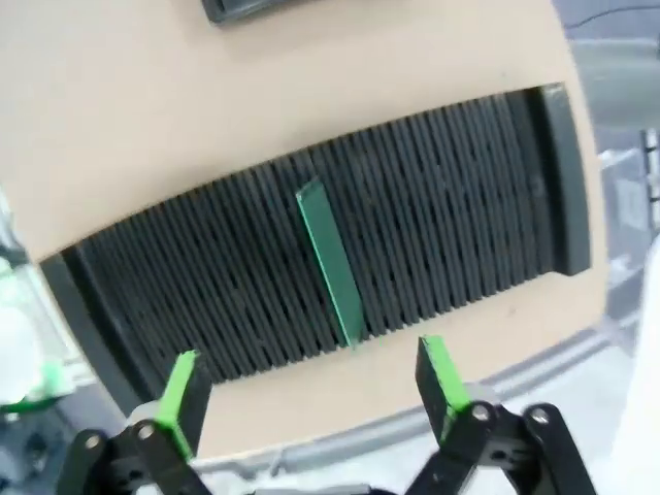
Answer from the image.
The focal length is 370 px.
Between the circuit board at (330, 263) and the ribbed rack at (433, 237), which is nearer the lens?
circuit board
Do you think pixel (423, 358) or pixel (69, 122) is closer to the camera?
pixel (423, 358)
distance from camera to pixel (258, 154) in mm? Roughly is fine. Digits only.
296
